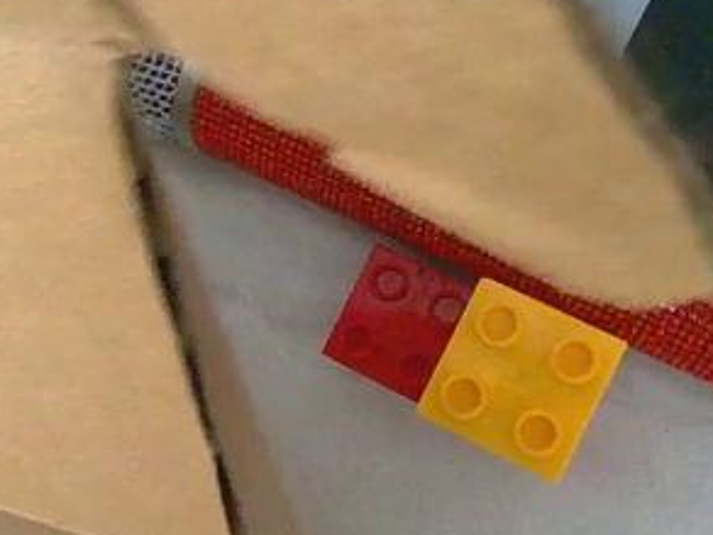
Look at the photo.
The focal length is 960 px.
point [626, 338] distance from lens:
22.1 centimetres
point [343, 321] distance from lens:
24.2 centimetres
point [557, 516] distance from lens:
24.4 centimetres
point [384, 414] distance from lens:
25.6 centimetres
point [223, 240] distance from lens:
27.1 centimetres
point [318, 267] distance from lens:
26.5 centimetres
